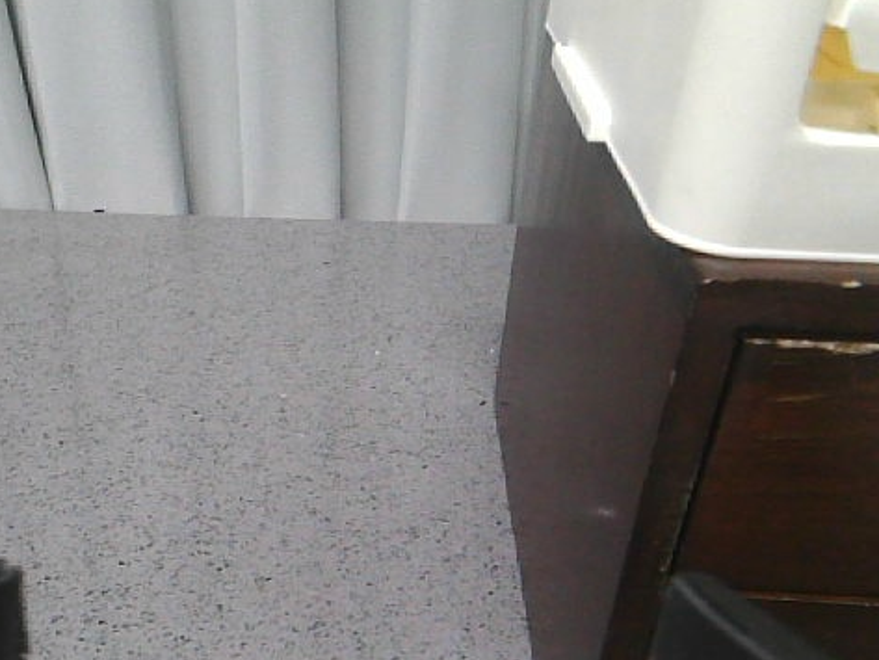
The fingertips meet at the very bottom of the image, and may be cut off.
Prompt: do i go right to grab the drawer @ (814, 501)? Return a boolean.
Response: True

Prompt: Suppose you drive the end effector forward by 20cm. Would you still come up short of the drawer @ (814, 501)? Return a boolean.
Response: False

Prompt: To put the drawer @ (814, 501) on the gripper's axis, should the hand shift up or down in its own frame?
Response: Down

